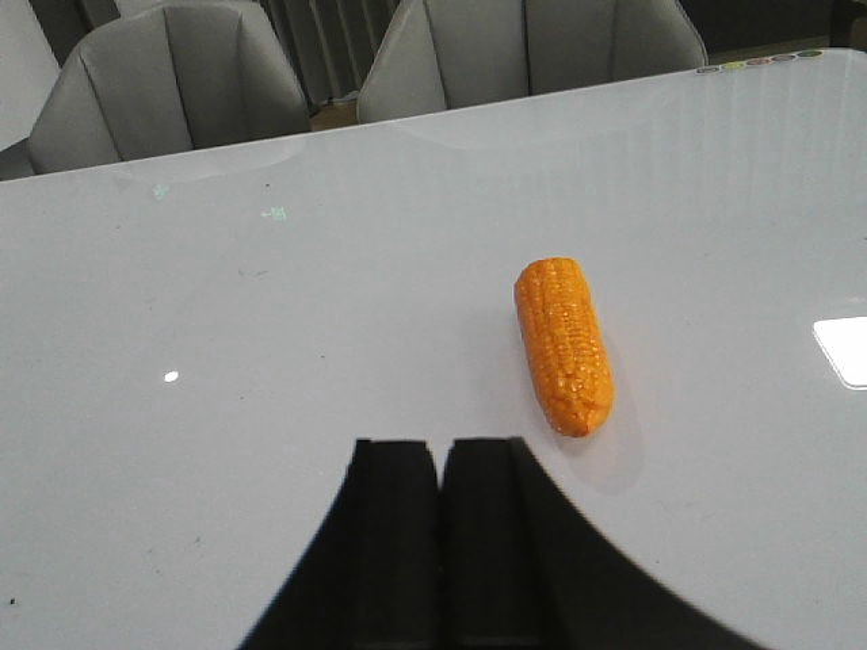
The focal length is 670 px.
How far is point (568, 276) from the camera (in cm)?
38.7
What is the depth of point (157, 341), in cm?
49.7
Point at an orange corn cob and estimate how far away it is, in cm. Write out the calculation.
Position in the image: (566, 358)
Edges: (527, 356), (600, 338)
Size in the image = √((600 − 527)² + (356 − 338)²) = 75 px
Real size ≈ 3.9 cm
Distance from the camera = focal length × real size / size in the image = 670 × 3.9 / 75 = 34.8 cm
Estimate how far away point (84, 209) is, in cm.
79.1
